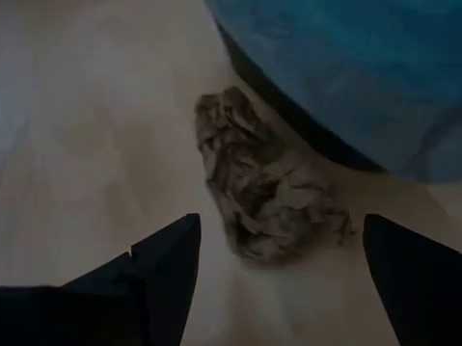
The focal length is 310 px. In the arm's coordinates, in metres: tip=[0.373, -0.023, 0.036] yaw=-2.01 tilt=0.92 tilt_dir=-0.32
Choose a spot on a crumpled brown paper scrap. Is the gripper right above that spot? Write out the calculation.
Crumpled brown paper scrap: at (262, 197)
Spot straight below the gripper: (286, 254)
Offset right in the image: about -0.008 m
Offset up in the image: about 0.023 m
Image right, in the arm's axes = (cos(yaw), sin(yaw)) = (cos(-2.01), sin(-2.01)) = (-0.425, -0.905)
Image up, in the arm's axes = (-sin(yaw), cos(yaw)) = (0.905, -0.425)
Move = offset right * image right + offset up * image up = -0.008 * (-0.425, -0.905) + 0.023 * (0.905, -0.425) = (0.024, -0.003) m
Goal = tip + move = (0.373, -0.023) + (0.024, -0.003) = (0.397, -0.026) m
Length of the move = sqrt(0.024^2 + (-0.003)^2) = 0.024 m
Lined up (within 0.02 m)? 0.024 >= 0.02, so no
